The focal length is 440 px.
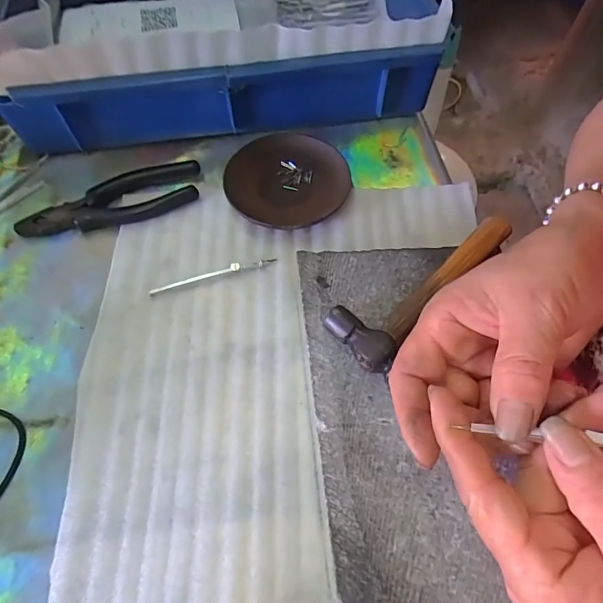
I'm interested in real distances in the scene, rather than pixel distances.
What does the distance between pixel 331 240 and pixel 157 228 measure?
0.158 metres

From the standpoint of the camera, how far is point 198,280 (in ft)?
1.210

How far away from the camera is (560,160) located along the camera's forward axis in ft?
3.700

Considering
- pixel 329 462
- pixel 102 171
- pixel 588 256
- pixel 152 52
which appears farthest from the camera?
pixel 102 171

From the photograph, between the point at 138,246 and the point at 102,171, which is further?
the point at 102,171

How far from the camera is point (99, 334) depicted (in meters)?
0.350

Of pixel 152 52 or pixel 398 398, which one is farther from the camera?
pixel 152 52

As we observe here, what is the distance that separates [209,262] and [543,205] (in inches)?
40.78

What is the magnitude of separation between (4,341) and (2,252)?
0.302ft

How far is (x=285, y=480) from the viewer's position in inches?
11.71

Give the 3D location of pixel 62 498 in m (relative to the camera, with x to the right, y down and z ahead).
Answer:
(-0.161, 0.133, 0.296)

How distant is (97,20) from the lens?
0.545 metres

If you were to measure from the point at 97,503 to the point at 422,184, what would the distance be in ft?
1.243

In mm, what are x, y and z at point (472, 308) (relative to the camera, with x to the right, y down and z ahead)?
(81, 4, 206)

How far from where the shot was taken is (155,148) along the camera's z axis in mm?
446

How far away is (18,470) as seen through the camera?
0.304 meters

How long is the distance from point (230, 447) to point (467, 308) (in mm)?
190

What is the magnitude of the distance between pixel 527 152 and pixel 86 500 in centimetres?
129.7

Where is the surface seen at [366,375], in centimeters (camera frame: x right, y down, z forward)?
(4.1, 4.7, 27.6)

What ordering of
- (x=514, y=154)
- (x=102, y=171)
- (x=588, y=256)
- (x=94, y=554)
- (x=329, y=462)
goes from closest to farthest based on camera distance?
(x=588, y=256) → (x=329, y=462) → (x=94, y=554) → (x=102, y=171) → (x=514, y=154)

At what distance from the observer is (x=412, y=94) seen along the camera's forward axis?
1.412 feet

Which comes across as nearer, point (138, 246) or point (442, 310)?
point (442, 310)

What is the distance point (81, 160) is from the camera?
0.438m
